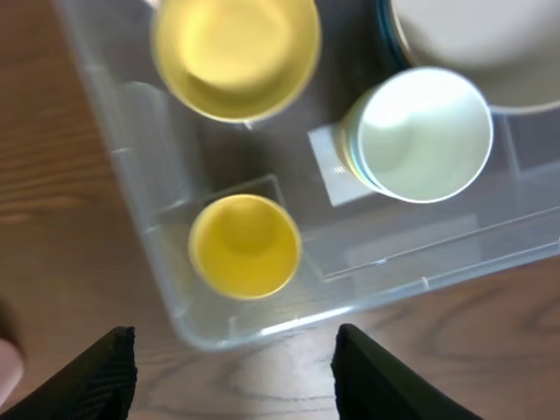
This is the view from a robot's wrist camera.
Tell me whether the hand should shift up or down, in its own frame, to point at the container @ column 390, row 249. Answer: down
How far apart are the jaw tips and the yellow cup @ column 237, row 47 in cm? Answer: 27.4
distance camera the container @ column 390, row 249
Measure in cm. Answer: 35.6
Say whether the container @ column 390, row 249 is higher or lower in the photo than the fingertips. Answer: higher
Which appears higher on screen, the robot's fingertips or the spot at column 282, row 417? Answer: the robot's fingertips
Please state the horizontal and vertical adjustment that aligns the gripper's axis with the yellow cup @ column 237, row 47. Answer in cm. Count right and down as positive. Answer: (1.0, -5.6)
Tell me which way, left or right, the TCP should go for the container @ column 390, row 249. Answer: right
